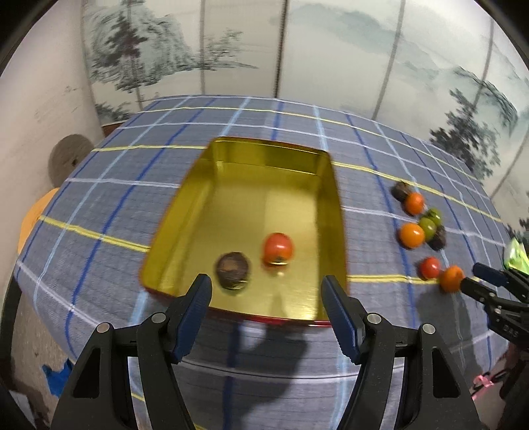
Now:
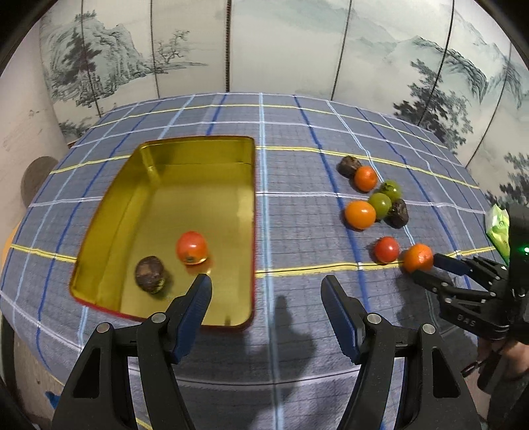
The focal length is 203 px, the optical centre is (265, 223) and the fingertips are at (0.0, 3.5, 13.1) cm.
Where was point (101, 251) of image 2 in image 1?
[168, 240]
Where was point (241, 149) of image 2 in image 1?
[315, 161]
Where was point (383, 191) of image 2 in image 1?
[428, 216]
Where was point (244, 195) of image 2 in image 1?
[315, 205]
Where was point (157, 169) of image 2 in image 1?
[226, 165]
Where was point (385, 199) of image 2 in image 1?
[431, 224]
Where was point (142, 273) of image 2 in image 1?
[226, 269]
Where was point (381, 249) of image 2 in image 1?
[426, 267]
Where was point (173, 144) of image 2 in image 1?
[249, 144]
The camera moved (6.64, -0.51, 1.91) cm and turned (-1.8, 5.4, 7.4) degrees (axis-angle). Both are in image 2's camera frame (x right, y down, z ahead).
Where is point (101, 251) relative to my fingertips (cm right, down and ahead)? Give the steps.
Match in image 1: (168, 240)
Lens distortion: too large to triangulate
Estimated depth ≈ 17.1 cm
Right of the camera ≈ -18.3 cm
Down from the camera ≈ 3.1 cm
Offset = (right, down, depth) - fingertips = (-18.3, 3.1, 17.1) - (0.0, 3.5, 13.1) = (-18.3, -0.4, 4.0) cm
Between the fingers? no
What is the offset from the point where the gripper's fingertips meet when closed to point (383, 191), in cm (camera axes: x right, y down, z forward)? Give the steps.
Match in image 1: (428, 216)
Lens distortion: too large to triangulate
Estimated depth ≈ 25.7 cm
Right of the camera ≈ 17.1 cm
Down from the camera ≈ -4.7 cm
Offset = (right, down, depth) - fingertips = (17.1, -4.7, 25.7) - (0.0, 3.5, 13.1) = (17.1, -8.2, 12.6) cm
Between the fingers? no
